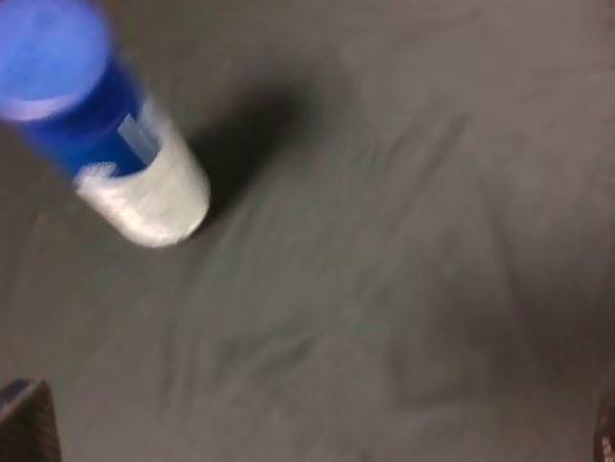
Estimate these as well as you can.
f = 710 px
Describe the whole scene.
A blue and white cylindrical container with a blue cap stands at the upper left on a dark grey, slightly wrinkled surface. The image is blurry, and most of the surface is empty. Small parts of what look like gripper fingers show at the lower corners.

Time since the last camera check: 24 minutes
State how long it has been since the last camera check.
It has been 24 minutes since the last camera check.

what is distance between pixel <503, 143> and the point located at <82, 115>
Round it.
25 cm

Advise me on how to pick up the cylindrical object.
Grip it gently around the sides of its body and lift it straight up.

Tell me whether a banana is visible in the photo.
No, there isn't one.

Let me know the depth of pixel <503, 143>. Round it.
41 cm

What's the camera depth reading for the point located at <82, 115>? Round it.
24 cm

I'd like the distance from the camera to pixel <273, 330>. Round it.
39 cm

